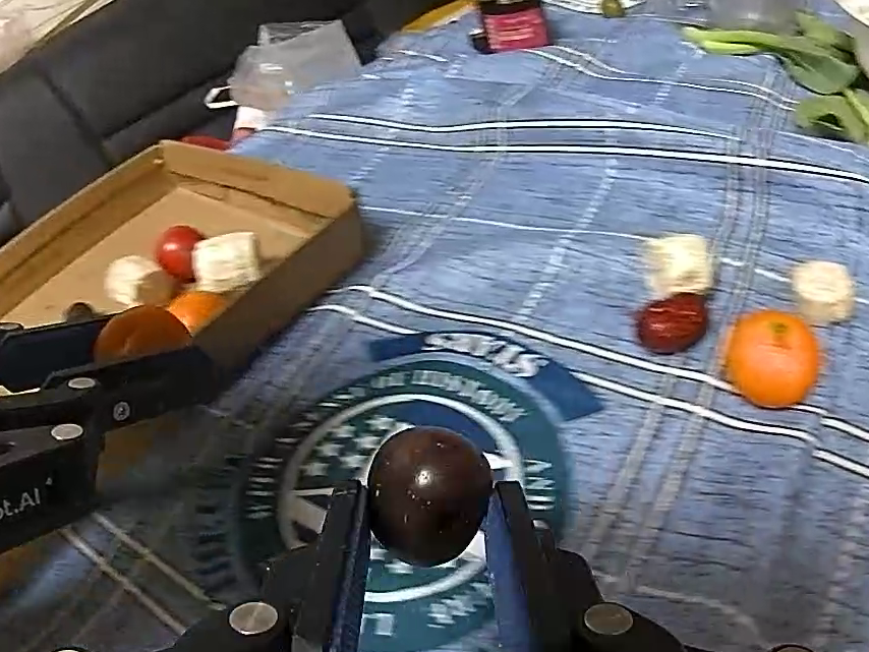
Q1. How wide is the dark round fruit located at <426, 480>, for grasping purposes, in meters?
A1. Roughly 0.022 m

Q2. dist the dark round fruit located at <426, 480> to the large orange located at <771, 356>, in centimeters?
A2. Roughly 13.9 cm

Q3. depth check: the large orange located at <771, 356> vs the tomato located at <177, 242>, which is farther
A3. The tomato

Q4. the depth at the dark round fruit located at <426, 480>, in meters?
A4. Roughly 0.109 m

